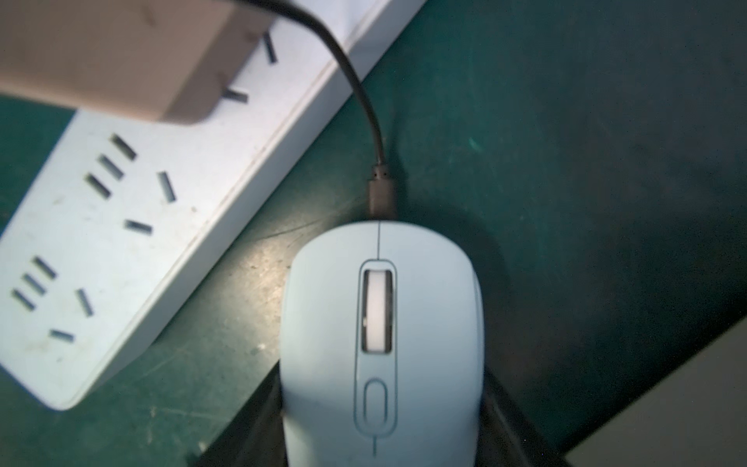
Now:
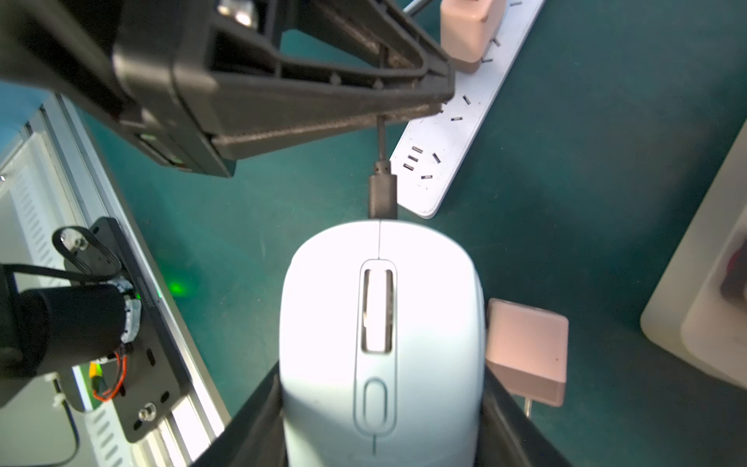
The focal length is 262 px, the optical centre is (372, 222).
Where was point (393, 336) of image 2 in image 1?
moved
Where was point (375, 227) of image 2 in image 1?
moved
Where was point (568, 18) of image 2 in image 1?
[501, 32]
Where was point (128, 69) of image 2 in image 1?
out of view
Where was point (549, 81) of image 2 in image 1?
[413, 171]
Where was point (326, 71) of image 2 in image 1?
moved
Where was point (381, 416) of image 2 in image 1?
moved
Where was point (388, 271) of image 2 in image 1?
moved
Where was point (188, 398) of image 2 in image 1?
out of view
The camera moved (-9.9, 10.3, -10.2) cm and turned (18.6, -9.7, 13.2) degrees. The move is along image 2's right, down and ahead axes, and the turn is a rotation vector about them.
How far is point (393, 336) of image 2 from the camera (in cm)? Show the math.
Match in image 1: it moved, so can't triangulate
Depth ≈ 6.8 cm
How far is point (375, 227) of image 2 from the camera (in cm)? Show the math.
Match in image 1: it moved, so can't triangulate
Depth ≈ 7.5 cm
